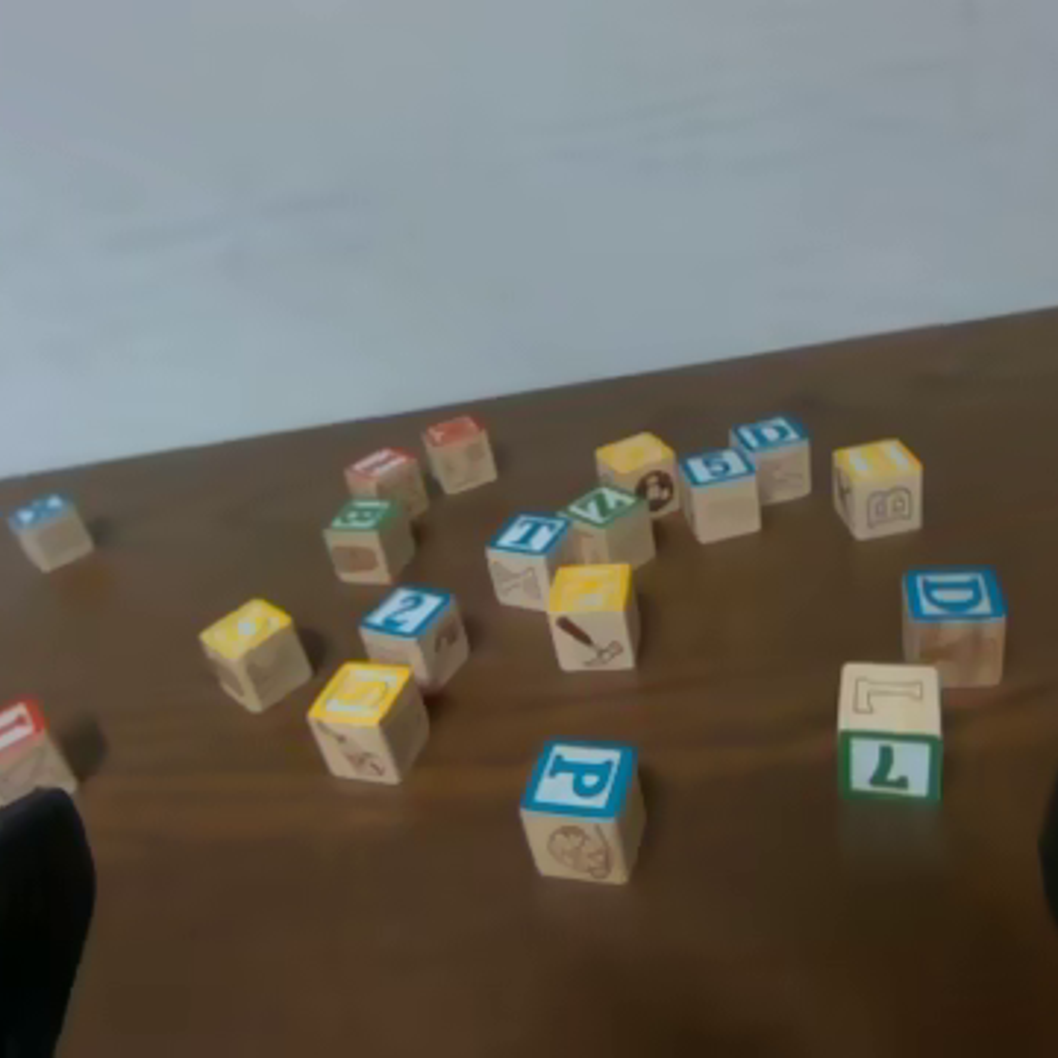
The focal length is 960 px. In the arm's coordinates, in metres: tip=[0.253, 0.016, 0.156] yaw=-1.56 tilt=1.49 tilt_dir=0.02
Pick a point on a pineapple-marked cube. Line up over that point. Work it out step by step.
Pineapple-marked cube: at (891, 739)
Spot straight below the gripper: below the image
Error right in the image ~ 0.076 m
Error up in the image ~ 0.153 m
Image right, in the arm's axes = (cos(yaw), sin(yaw)) = (cos(-1.56), sin(-1.56)) = (0.011, -1.000)
Image up, in the arm's axes = (-sin(yaw), cos(yaw)) = (1.000, 0.011)
Move = error right * image right + error up * image up = 0.076 * (0.011, -1.000) + 0.153 * (1.000, 0.011) = (0.154, -0.074) m
Target = tip + move = (0.253, 0.016) + (0.154, -0.074) = (0.407, -0.058) m
Length of the move = sqrt(0.154**2 + (-0.074)**2) = 0.171 m
Lined up before the move (within 0.02 m)? 0.171 >= 0.02, so no
